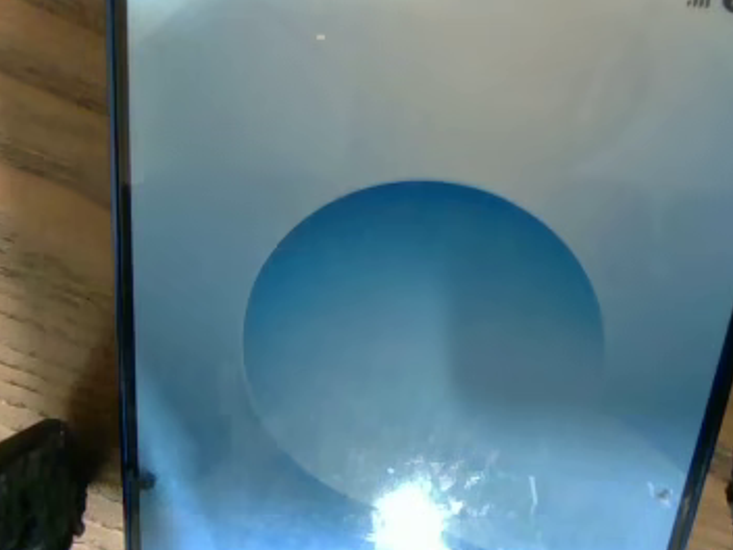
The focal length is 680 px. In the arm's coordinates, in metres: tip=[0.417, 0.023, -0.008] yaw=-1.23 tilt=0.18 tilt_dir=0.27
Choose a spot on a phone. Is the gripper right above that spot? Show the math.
Phone: at (459, 107)
Going straight down, the gripper lands at: (408, 463)
Error right in the image ≈ 0.005 m
Error up in the image ≈ 0.050 m
Image right, in the arm's axes = (cos(yaw), sin(yaw)) = (cos(-1.23), sin(-1.23)) = (0.334, -0.942)
Image up, in the arm's axes = (-sin(yaw), cos(yaw)) = (0.942, 0.334)
Move = error right × image right + error up × image up = 0.005 × (0.334, -0.942) + 0.050 × (0.942, 0.334) = (0.049, 0.012) m
New position = tip + move = (0.417, 0.023) + (0.049, 0.012) = (0.466, 0.035) m
Length of the move = √(0.049² + 0.012²) = 0.050 m
Lined up (within 0.02 m)? 0.050 ≥ 0.02, so no
